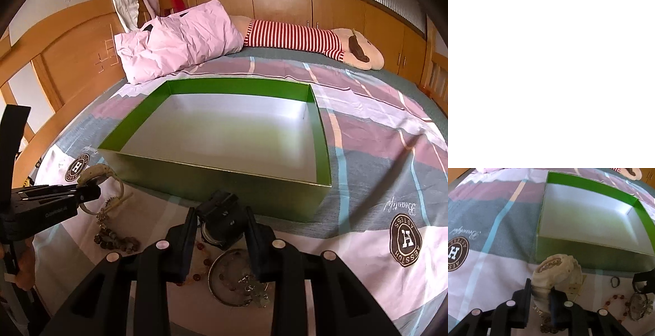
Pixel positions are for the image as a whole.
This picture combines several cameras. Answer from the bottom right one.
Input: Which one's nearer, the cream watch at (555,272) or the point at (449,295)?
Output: The cream watch at (555,272)
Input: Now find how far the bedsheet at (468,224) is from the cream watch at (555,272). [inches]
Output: 9.1 inches
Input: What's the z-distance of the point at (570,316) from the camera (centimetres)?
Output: 6.7 centimetres
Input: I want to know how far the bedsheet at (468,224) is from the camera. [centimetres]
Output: 20.5 centimetres
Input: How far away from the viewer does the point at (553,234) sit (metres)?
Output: 0.216 metres
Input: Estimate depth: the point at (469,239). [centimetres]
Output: 18.8 centimetres
